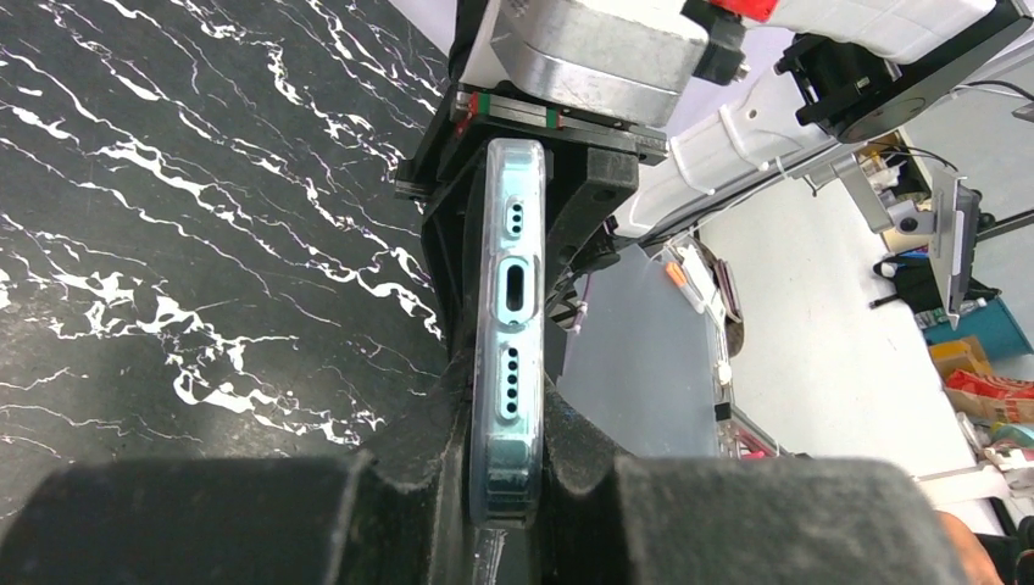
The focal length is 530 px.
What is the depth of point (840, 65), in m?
0.379
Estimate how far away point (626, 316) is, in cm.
78.3
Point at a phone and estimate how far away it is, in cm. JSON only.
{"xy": [511, 319], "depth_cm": 8.9}
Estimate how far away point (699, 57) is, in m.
0.120
